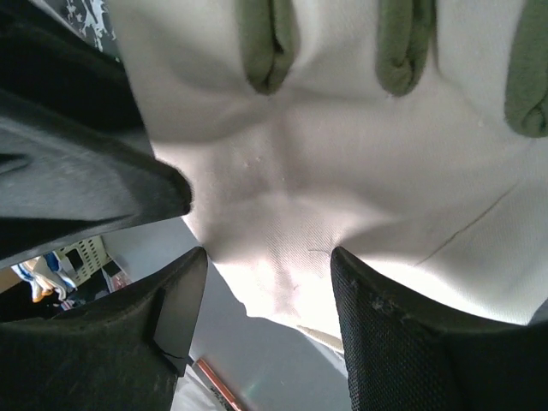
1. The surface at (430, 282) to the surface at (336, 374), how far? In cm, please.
About 18.7 cm
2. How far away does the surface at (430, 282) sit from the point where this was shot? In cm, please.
About 13.6 cm
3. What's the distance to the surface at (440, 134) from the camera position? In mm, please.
About 100 mm
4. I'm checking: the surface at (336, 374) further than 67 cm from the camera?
No
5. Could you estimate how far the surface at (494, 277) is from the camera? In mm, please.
About 121 mm
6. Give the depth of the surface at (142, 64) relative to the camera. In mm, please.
About 90 mm
